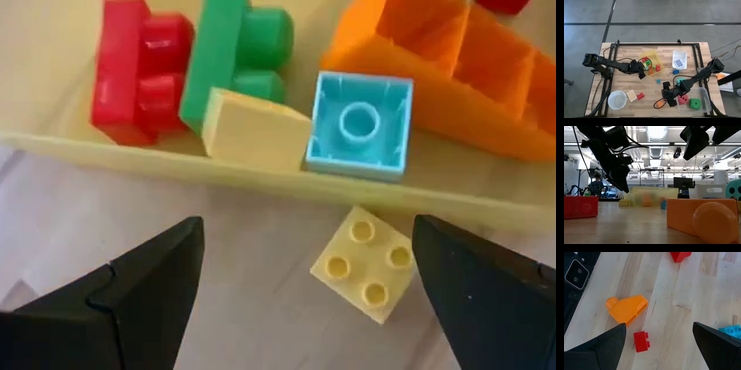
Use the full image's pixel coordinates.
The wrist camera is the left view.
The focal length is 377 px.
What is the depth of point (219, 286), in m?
0.164
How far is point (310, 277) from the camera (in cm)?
15.9
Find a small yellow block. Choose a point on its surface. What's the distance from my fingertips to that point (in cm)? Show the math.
Where the fingertips would meet: pixel (310, 230), depth ≈ 11.0 cm
Small yellow block: pixel (365, 262), depth ≈ 13.8 cm
Ahead = object depth - fingertip depth = 13.8 - 11.0 = 2.8 cm
Right of the fingertips ≈ 2.3 cm
Down from the fingertips ≈ 1.7 cm
Total distance = √(ahead² + right² + down²) = √(2.8² + 2.3² + 1.7²) = 4.0 cm
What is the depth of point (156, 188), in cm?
18.1
